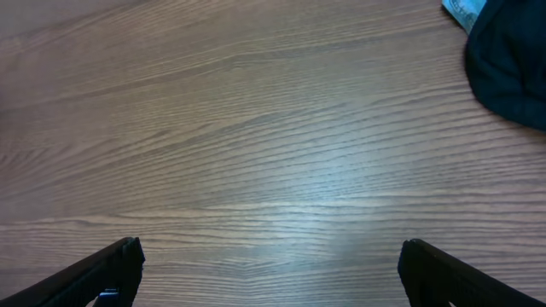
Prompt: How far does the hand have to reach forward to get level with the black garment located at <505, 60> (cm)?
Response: Approximately 23.4 centimeters.

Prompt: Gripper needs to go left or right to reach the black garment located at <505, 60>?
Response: Confirmed: right.

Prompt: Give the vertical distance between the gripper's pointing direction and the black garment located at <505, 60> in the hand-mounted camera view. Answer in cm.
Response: It's 3.8 centimeters up.

